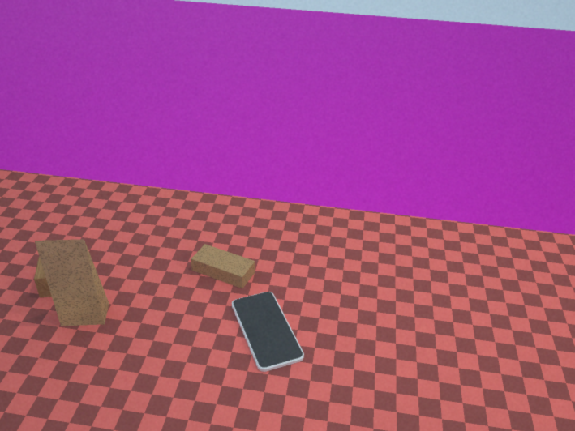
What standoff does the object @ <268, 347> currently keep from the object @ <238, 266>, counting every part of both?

Approximately 0.025 metres.

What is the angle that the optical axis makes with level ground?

Approximately 37°.

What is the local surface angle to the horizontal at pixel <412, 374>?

Approximately 0°.

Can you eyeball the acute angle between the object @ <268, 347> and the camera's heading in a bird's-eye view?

Approximately 23°.

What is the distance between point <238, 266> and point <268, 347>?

Approximately 0.164 metres.

